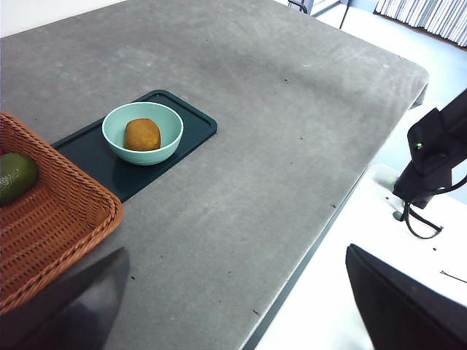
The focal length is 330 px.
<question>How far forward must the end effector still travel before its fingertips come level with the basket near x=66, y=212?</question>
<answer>30.0 cm.</answer>
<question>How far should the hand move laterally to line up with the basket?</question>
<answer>Left by 23.5 cm.</answer>
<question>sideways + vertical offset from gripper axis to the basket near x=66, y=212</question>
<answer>Left by 23.5 cm, down by 13.4 cm.</answer>
